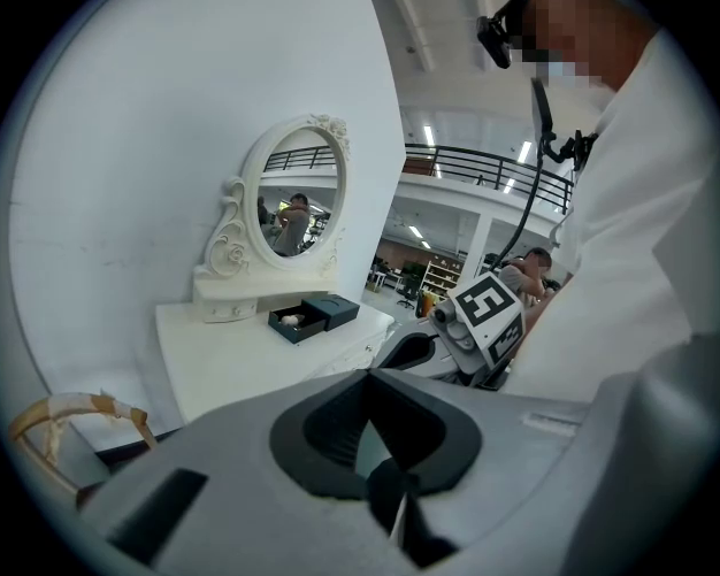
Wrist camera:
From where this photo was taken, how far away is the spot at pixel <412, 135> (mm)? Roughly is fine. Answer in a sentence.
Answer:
It's about 3082 mm away.
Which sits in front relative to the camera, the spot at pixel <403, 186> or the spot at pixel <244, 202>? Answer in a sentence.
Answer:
I'd say the spot at pixel <244, 202>.
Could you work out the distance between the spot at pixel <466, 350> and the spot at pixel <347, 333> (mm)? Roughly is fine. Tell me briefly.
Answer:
Around 588 mm.
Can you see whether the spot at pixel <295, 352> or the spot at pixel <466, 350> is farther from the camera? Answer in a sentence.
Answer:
The spot at pixel <295, 352> is further.
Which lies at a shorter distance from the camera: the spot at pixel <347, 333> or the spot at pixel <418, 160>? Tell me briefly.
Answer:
The spot at pixel <347, 333>.
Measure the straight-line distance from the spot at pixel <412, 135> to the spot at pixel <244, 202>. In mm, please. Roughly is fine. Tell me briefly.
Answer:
4399 mm
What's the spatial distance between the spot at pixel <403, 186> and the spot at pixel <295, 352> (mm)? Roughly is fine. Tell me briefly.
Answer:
4091 mm or so.
